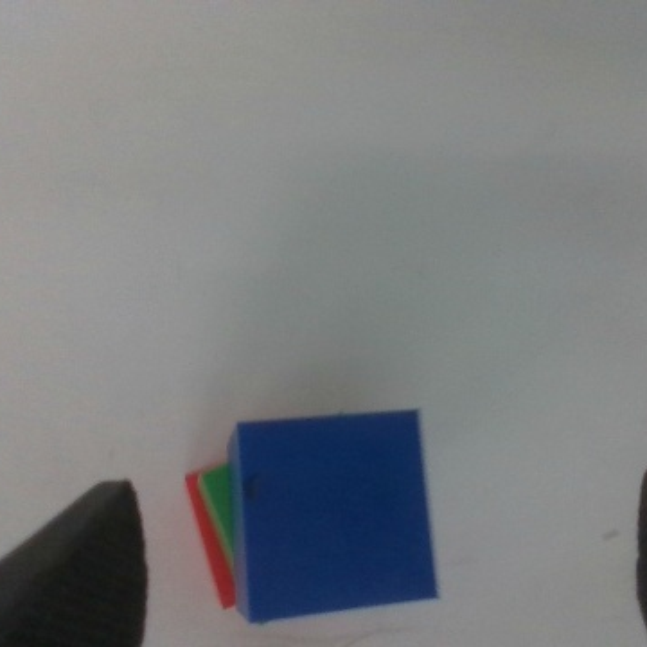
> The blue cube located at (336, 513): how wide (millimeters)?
It's about 53 mm across.
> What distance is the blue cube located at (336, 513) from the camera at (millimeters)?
The blue cube located at (336, 513) sits about 219 mm away.
